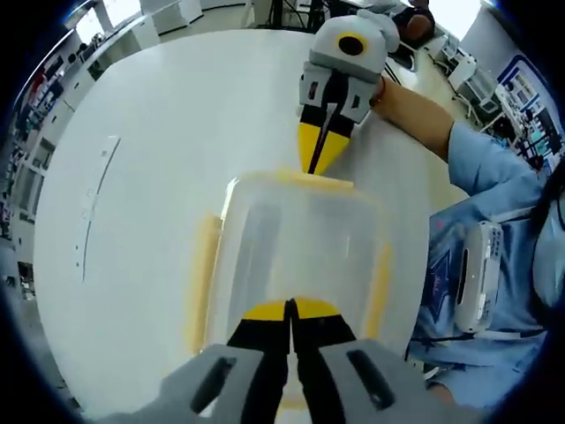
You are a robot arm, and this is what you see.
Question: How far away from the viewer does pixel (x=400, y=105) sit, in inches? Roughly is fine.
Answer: 9 in

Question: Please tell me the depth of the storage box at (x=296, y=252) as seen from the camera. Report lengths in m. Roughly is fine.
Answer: 0.21 m

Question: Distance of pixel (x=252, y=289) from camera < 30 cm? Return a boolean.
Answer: true

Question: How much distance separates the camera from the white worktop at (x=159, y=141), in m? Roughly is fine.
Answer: 0.24 m

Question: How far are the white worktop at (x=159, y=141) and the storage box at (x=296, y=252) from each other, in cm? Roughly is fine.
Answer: 27 cm

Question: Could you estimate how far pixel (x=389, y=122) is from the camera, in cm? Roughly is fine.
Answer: 26 cm

